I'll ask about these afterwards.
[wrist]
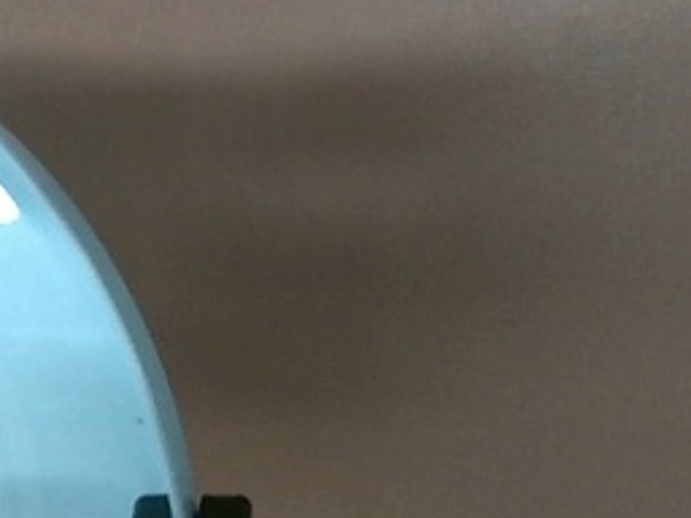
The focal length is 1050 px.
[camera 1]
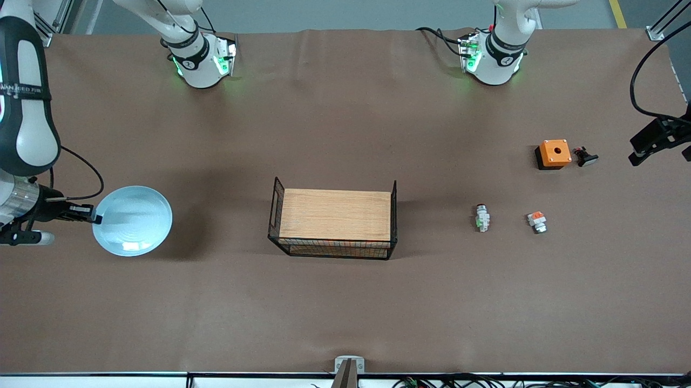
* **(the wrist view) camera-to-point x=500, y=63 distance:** 0.333 m
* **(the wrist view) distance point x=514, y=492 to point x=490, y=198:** 0.101 m
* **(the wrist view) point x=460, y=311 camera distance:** 0.352 m
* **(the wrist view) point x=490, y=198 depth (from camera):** 0.342 m
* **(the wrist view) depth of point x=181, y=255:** 0.355 m
